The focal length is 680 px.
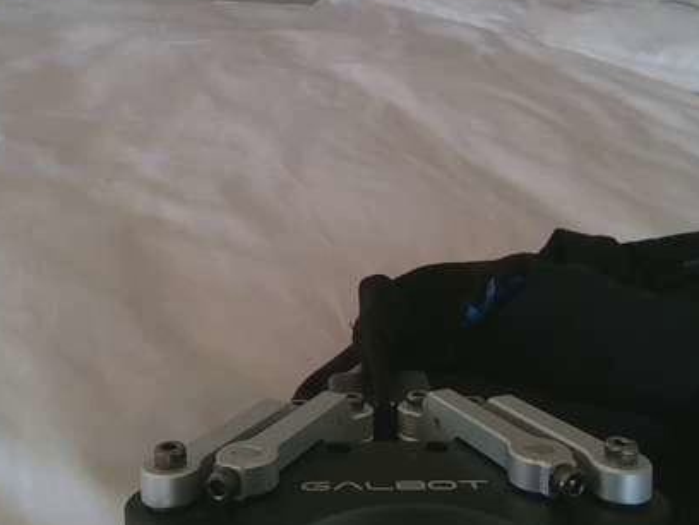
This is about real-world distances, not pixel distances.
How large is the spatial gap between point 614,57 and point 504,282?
75.7cm

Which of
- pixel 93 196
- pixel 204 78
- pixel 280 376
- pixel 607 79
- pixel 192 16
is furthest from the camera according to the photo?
pixel 192 16

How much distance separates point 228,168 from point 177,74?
265 millimetres

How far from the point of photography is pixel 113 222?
1.278ft

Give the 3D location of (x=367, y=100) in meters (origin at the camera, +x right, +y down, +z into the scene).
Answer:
(0.018, -0.164, 0.676)

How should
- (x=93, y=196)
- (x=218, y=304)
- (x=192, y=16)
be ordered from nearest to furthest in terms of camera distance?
(x=218, y=304), (x=93, y=196), (x=192, y=16)

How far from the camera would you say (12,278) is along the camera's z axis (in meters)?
0.31

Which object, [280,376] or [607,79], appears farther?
[607,79]

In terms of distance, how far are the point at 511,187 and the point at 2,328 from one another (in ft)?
1.21

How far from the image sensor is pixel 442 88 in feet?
2.30

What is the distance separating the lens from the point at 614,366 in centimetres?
25.4

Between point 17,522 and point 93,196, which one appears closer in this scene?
point 17,522

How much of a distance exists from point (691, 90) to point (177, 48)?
2.043 feet

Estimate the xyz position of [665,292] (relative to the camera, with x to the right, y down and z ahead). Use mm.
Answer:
(123, 12, 265)

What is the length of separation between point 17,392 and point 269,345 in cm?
10.4

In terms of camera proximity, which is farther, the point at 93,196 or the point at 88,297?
the point at 93,196

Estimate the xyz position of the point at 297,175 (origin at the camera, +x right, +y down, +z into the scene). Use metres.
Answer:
(-0.038, -0.063, 0.484)

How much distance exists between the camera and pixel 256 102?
641mm

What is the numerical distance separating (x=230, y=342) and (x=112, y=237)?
11.5cm

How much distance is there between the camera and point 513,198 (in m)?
0.50

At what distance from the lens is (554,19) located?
1.04 meters

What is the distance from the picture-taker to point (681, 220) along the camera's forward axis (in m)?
0.49

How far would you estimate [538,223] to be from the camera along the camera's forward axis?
460 millimetres
